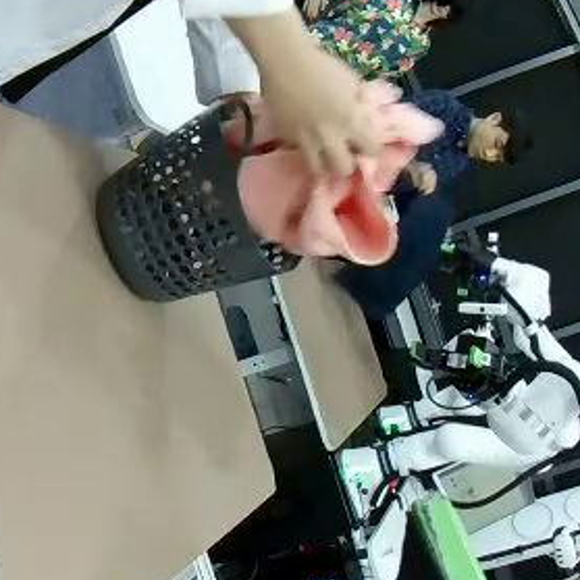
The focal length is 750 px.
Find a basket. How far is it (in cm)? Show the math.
Position in the image: (175, 235)
Opposite edges: (162, 136), (215, 289)
Span in the image = √((215 - 162)² + (289 - 136)²) = 162 px
Physical span ≈ 21.1 cm
Depth = focal length × physical span / span in the image = 750 × 21.1 / 162 = 97.7 cm
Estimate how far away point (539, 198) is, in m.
4.474
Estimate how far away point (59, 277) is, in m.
0.851
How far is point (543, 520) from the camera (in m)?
2.940
